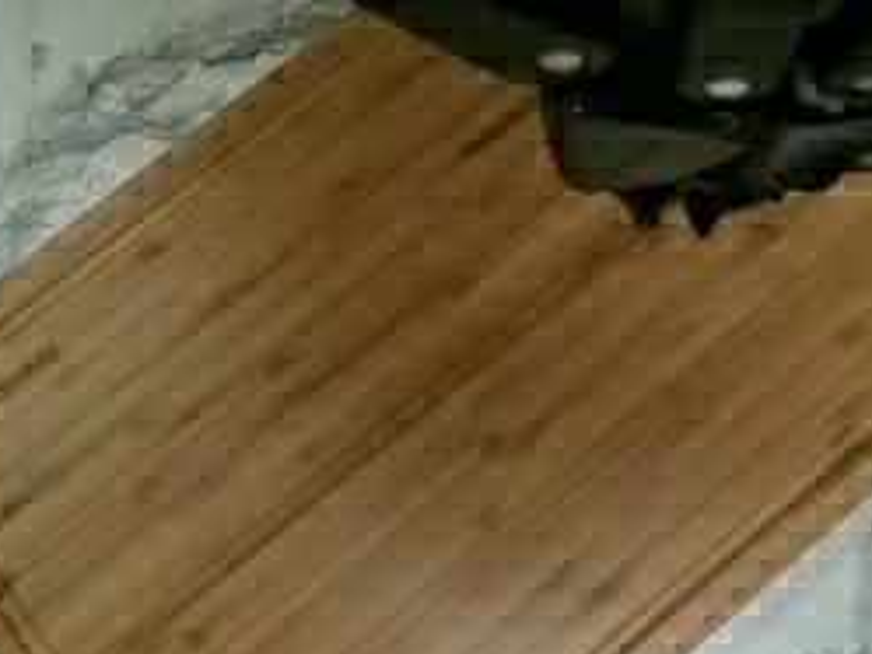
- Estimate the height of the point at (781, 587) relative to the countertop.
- 0.0 cm
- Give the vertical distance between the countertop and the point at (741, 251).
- 1.5 cm
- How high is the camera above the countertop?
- 43.0 cm
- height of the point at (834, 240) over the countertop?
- 1.6 cm
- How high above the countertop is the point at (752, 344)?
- 1.5 cm
